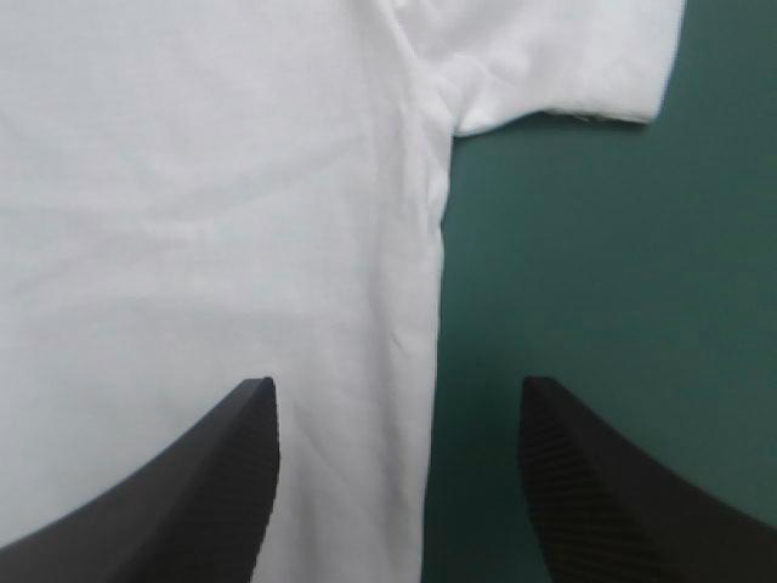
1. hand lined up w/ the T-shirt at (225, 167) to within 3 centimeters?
No.
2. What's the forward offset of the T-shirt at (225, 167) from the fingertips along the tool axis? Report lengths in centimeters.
7.4 centimeters.
